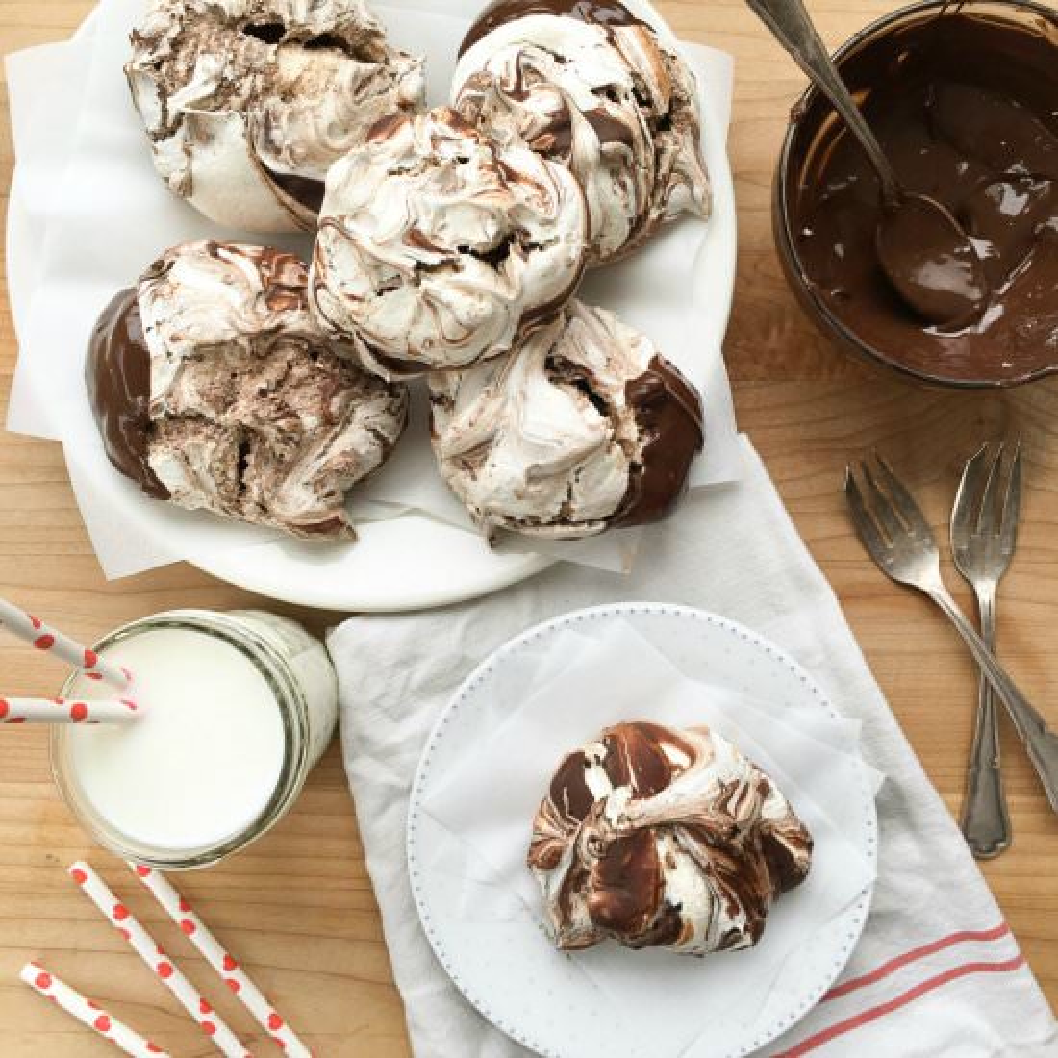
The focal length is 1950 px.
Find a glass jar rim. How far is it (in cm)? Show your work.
Position in the image: (291, 743)
Edges: (118, 855), (272, 645)
Size in pixels = sqrt((272 - 118)^2 + (855 - 645)^2) = 260 px
True size ≈ 8.2 cm
Distance = focal length * true size / size in pixels = 1950 * 8.2 / 260 = 61.5 cm
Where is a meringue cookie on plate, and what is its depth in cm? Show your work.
Position in the image: (237, 393)
Edges: (118, 297), (352, 485)
Size in pixels = sqrt((352 - 118)^2 + (485 - 297)^2) = 300 px
True size ≈ 9.5 cm
Distance = focal length * true size / size in pixels = 1950 * 9.5 / 300 = 61.8 cm
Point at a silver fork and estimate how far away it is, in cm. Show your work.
Position in the image: (983, 576)
Edges: (983, 856), (987, 445)
Size in pixels = sqrt((987 - 983)^2 + (856 - 445)^2) = 411 px
True size ≈ 14.4 cm
Distance = focal length * true size / size in pixels = 1950 * 14.4 / 411 = 68.3 cm
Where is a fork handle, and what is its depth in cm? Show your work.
Position in the image: (985, 762)
Edges: (985, 858), (987, 591)
Size in pixels = sqrt((987 - 985)^2 + (858 - 591)^2) = 267 px
True size ≈ 9.3 cm
Distance = focal length * true size / size in pixels = 1950 * 9.3 / 267 = 67.9 cm
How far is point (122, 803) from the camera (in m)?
0.620
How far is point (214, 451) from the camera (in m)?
0.613
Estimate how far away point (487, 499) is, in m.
0.608
